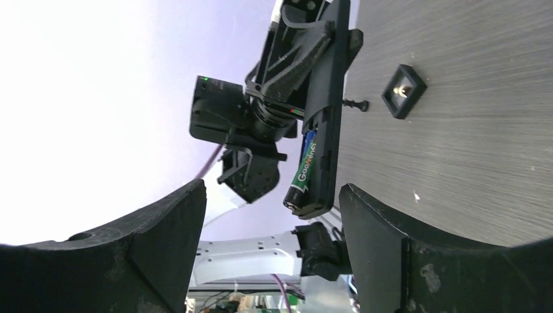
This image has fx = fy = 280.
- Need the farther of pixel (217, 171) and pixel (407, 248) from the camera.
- pixel (217, 171)
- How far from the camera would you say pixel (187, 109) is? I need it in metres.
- 0.725 metres
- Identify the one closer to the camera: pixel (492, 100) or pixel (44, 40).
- pixel (492, 100)
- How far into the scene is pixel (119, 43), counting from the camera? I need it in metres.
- 0.665 metres
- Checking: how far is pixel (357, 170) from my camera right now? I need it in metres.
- 0.628 metres
